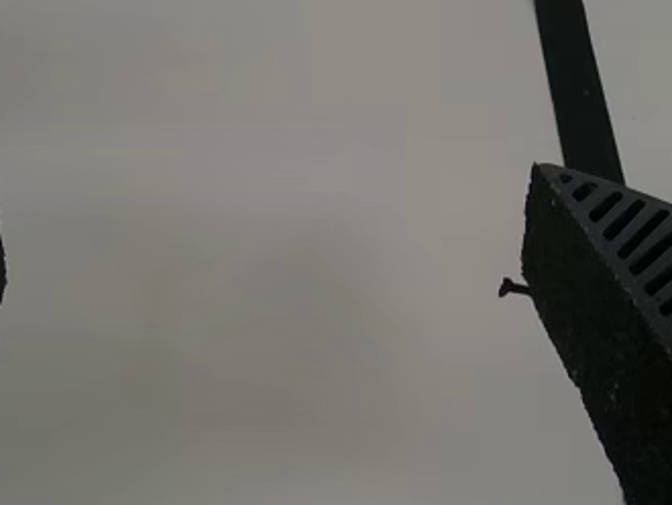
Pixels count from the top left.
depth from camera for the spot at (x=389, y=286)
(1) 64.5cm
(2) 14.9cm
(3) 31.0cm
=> 3
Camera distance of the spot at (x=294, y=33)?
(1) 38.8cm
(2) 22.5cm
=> 1
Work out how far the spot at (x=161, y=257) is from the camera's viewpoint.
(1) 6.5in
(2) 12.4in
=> 2
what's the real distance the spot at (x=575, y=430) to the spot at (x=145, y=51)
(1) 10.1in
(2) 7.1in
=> 1
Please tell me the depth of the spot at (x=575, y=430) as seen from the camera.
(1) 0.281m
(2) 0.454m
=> 1
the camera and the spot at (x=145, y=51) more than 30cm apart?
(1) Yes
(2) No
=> 1
